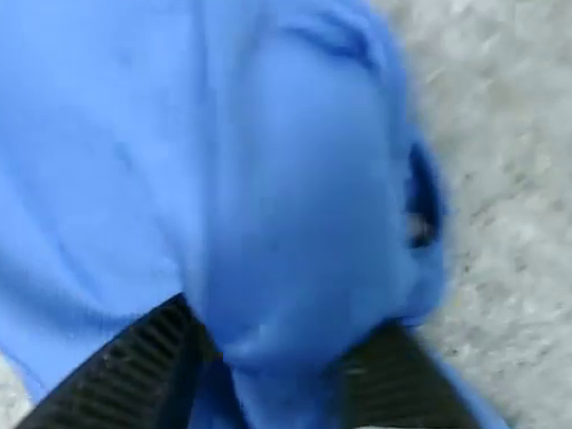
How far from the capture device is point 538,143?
0.109 m

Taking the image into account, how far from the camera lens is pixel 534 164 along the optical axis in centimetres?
11.1

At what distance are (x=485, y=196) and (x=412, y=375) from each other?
1.66 inches

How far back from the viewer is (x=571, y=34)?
0.102 meters

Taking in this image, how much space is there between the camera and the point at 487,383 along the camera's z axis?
14.2cm

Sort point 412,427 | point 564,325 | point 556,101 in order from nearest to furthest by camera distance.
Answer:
point 412,427
point 556,101
point 564,325

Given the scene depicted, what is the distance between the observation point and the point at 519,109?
0.107 meters

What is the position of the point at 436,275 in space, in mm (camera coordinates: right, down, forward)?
(31, 13, 111)

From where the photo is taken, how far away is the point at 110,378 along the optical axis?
9.1 cm

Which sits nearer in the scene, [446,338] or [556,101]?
[556,101]

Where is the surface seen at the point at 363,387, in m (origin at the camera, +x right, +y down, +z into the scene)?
(0.013, 0.030, 0.093)

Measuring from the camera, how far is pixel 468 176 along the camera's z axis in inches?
4.41

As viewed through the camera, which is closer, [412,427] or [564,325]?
[412,427]

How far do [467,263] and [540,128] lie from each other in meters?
0.033

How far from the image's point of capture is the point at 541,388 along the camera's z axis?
143 millimetres

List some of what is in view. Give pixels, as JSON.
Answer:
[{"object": "blue cloth", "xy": [236, 171]}]

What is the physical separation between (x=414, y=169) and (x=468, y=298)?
41 mm

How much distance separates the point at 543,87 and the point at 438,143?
22mm
